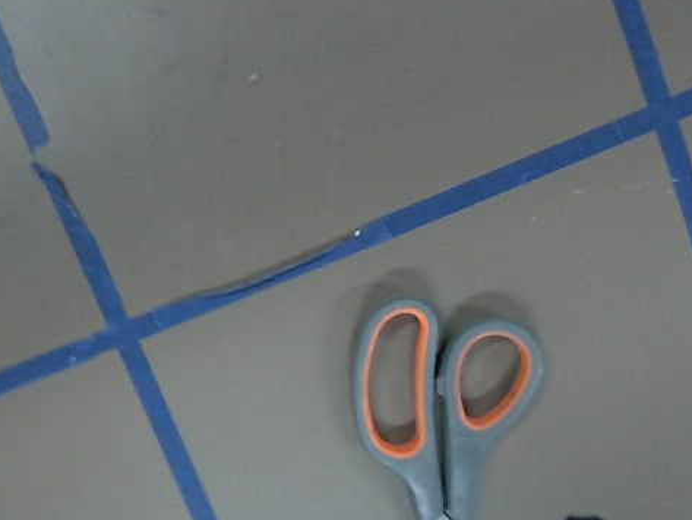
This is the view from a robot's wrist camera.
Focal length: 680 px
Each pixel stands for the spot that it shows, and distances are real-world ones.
[request] How far is it from point (544, 166) over to point (10, 0)? Tell me briefly.
[reply] Around 224 mm, point to point.
[request] Judge whether point (660, 327) lies more than 100 mm away from the camera.
[reply] yes
[request] Compute the depth of point (544, 166) in camera coordinates. Tell me briefly.
[reply] Maybe 286 mm.
[request] Now find how far point (147, 103) is from point (660, 327). Tell me briefly.
[reply] Straight line: 233 mm.
[request] What's the depth of point (10, 0) in this frame? Tell me briefly.
[reply] Looks like 264 mm.
